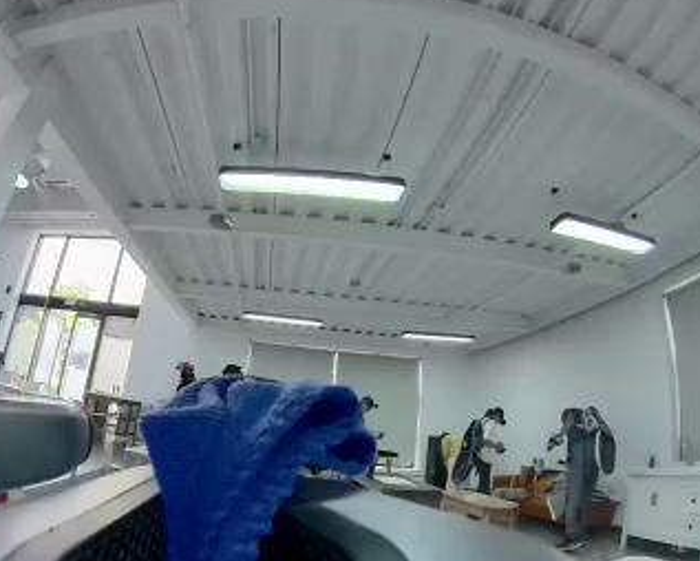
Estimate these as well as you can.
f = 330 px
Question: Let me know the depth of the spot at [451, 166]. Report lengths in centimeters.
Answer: Depth: 252.9 cm.

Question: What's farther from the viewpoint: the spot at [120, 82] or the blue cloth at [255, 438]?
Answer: Farther: the spot at [120, 82]

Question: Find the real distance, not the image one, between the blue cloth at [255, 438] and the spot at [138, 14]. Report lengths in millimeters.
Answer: Roughly 1794 mm.

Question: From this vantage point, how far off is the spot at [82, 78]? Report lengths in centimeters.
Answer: About 146.7 cm.

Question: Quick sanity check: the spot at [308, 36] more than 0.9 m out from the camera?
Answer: Yes.

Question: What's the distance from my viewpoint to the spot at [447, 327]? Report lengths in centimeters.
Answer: I'd say 528.5 cm.

